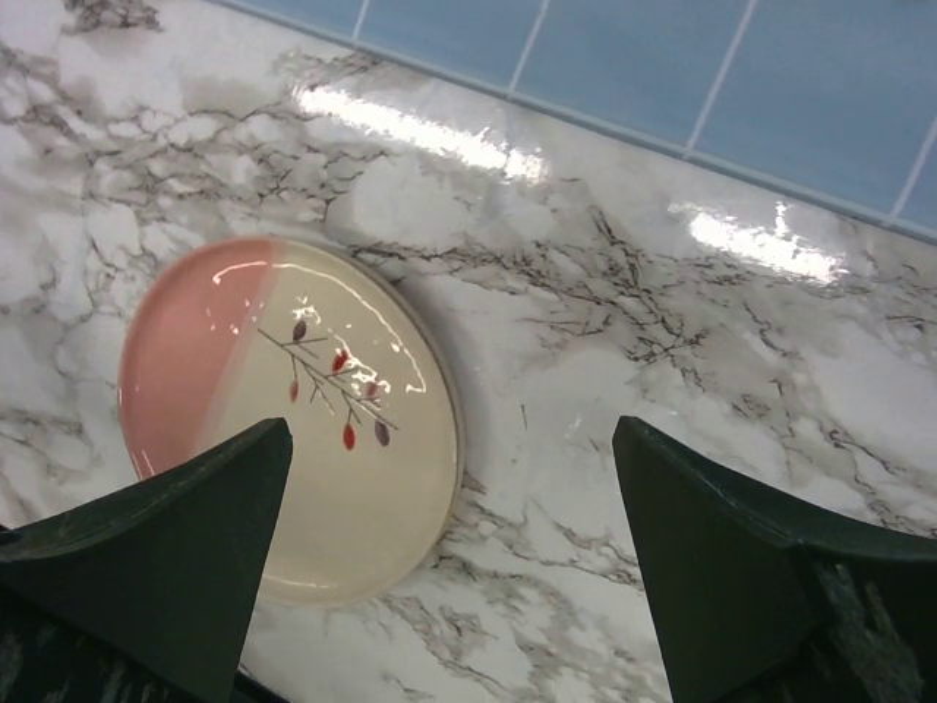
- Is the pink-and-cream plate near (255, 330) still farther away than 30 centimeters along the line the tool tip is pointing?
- no
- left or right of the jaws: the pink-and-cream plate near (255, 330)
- left
